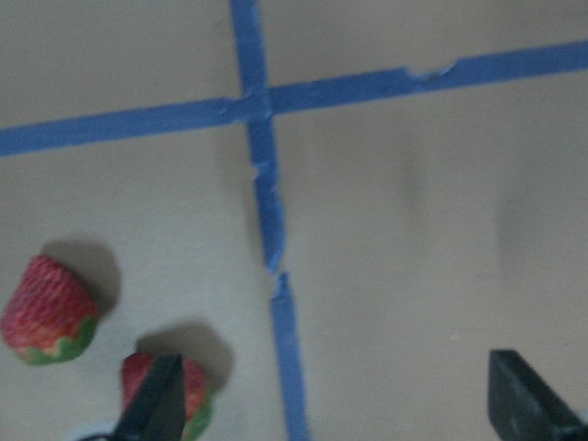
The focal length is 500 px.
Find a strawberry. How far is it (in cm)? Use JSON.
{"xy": [49, 319], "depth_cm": 17.1}
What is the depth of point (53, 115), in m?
0.18
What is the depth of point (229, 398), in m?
0.20
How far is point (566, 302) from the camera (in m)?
0.19
